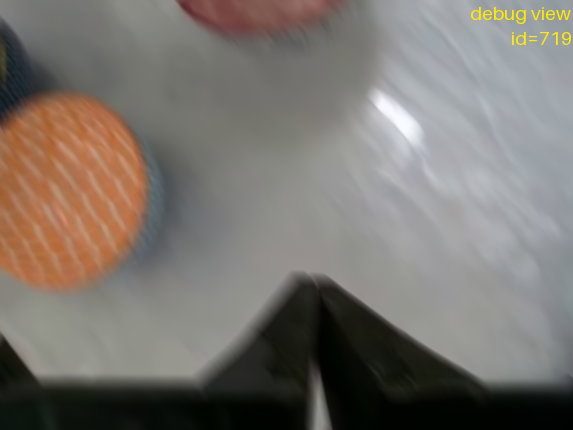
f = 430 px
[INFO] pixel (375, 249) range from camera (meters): 0.276
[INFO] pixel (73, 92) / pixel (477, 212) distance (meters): 0.299
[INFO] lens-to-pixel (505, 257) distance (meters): 0.261
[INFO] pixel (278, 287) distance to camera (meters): 0.288
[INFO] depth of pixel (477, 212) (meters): 0.265
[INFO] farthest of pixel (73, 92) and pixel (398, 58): pixel (73, 92)
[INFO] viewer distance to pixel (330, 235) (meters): 0.283
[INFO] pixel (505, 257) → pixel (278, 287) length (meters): 0.141
